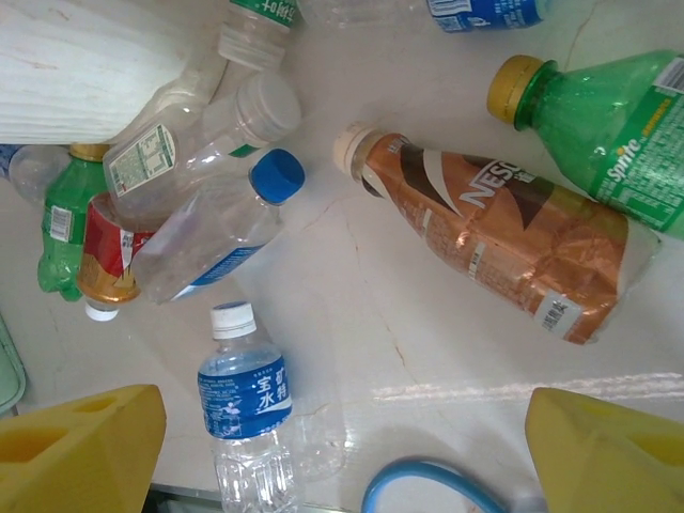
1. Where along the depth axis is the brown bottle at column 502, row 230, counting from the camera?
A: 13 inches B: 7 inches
B
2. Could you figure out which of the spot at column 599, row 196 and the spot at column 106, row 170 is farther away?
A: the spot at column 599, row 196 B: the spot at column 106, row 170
B
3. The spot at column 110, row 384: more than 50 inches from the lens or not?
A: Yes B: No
B
